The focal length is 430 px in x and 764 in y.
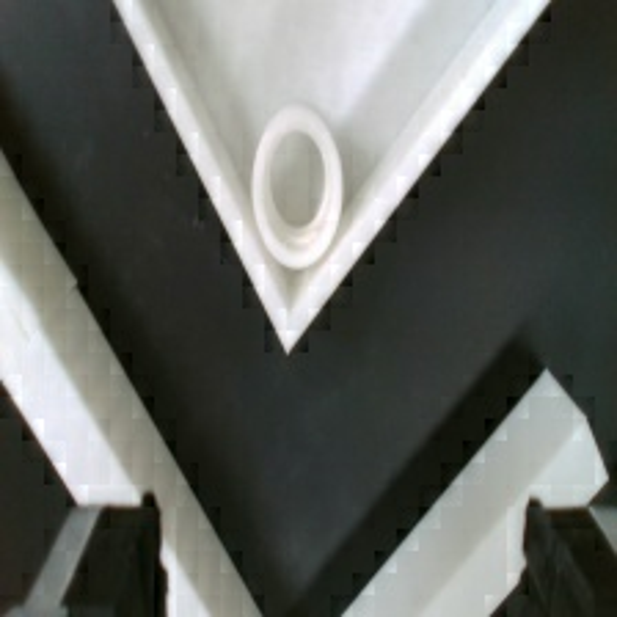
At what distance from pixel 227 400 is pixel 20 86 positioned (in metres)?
0.110

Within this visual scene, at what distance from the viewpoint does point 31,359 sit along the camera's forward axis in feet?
0.543

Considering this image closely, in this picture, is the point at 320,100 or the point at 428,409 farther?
the point at 428,409

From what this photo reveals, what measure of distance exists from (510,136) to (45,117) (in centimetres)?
19.1

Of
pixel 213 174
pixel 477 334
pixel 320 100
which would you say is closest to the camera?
pixel 213 174

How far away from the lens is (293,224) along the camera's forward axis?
0.182m

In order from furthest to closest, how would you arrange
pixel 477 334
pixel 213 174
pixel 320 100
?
pixel 477 334
pixel 320 100
pixel 213 174

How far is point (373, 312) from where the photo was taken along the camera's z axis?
0.195 meters

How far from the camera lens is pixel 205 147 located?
150mm

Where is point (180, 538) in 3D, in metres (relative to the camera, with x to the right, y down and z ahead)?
(-0.057, 0.057, 0.188)

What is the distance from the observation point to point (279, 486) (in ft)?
0.682

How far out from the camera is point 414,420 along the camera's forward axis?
204 mm

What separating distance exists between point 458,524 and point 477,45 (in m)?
0.113

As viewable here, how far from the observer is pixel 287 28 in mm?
171

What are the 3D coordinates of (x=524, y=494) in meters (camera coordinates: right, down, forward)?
(0.087, 0.044, 0.179)

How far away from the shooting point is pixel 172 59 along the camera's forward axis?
0.154 m

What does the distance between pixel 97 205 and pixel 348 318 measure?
11.0 centimetres

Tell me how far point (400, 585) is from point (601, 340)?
0.370 ft

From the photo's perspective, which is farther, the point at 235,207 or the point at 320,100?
the point at 320,100

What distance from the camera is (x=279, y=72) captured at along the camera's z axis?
0.173 metres

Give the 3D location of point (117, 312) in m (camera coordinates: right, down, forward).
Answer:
(-0.085, 0.002, 0.190)

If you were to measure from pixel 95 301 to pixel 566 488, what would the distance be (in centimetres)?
20.4

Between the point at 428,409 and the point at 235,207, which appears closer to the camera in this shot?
the point at 235,207
